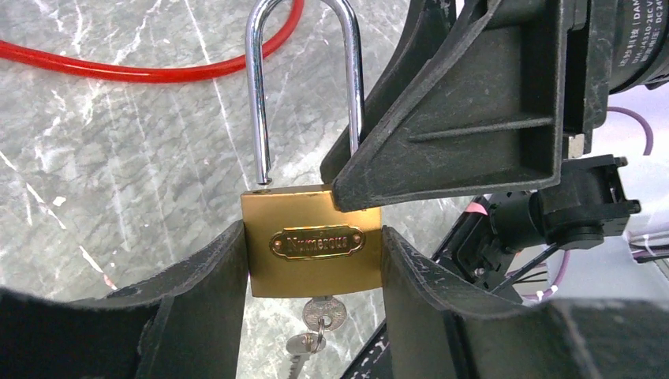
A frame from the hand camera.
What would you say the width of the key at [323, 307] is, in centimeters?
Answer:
1.9
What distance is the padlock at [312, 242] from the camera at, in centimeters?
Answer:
13.7
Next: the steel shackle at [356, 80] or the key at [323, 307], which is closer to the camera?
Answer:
steel shackle
